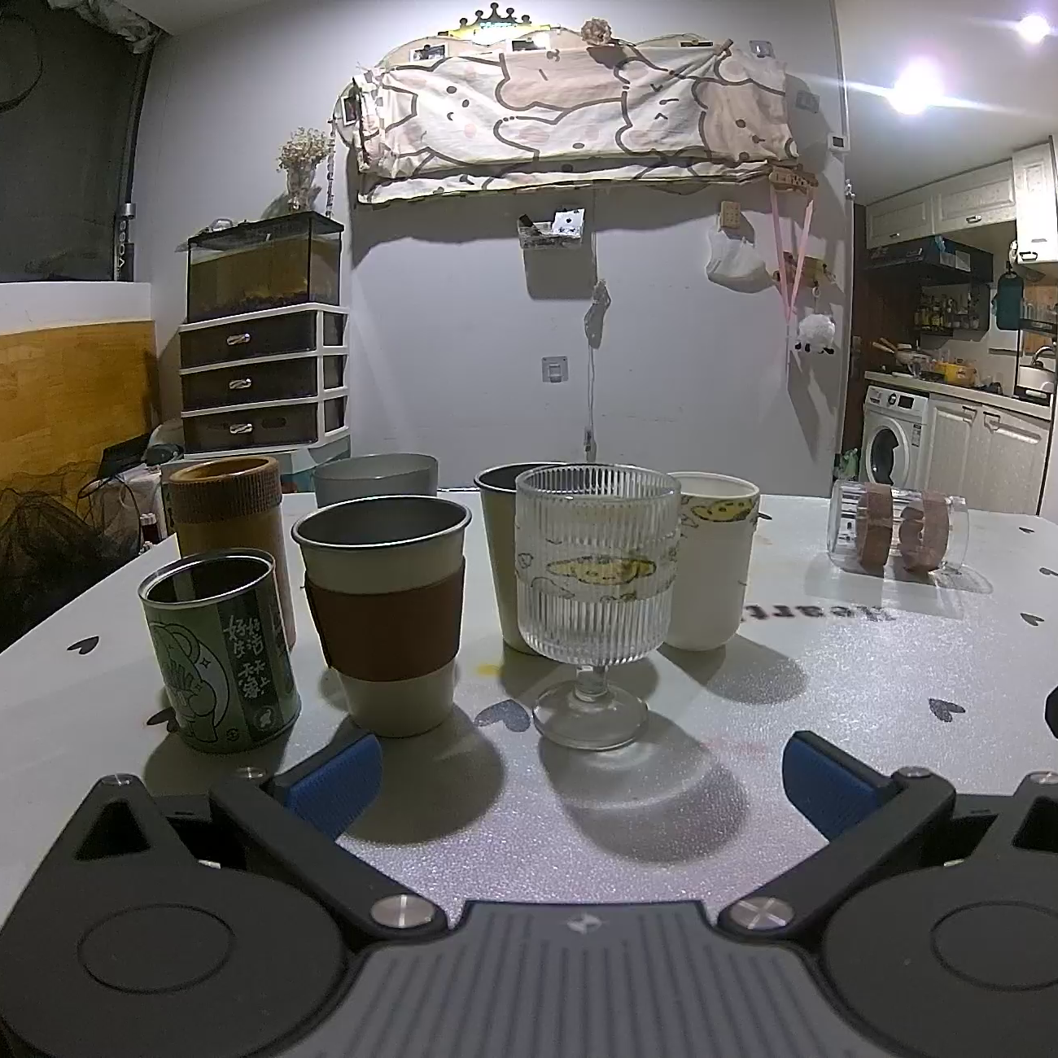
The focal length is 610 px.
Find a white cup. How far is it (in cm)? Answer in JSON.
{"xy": [716, 509], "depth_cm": 31.5}
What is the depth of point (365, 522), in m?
0.289
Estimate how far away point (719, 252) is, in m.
1.105
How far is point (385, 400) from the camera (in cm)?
122.3
